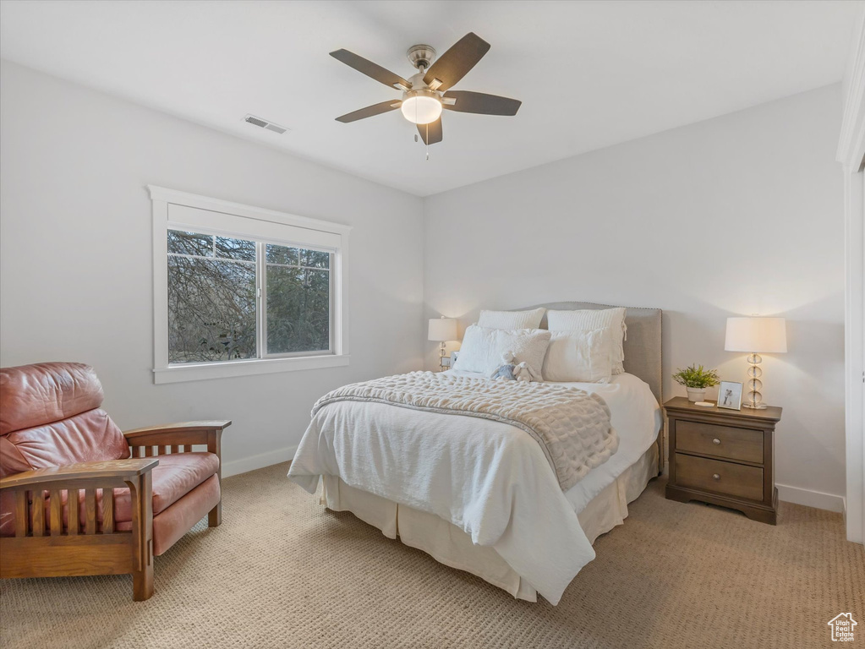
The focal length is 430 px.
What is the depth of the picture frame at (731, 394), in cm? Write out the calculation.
Opposite edges: (731, 381), (729, 409)
True size ≈ 17.9 cm
Apparent size = √((731 - 729)² + (409 - 381)²) = 28 px
Depth = focal length · true size / apparent size = 430 · 17.9 / 28 = 274.9 cm
